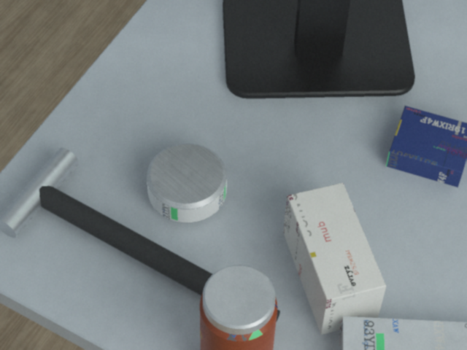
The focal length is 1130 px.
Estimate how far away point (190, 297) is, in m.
1.149
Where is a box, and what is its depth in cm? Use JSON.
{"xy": [429, 146], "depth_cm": 122.7}
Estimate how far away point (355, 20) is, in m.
1.357
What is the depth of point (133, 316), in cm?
113.6
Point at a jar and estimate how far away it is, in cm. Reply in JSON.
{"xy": [238, 310], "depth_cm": 98.4}
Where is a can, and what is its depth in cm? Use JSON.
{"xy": [187, 183], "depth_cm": 118.7}
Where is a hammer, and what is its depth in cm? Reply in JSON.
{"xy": [95, 223], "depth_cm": 116.9}
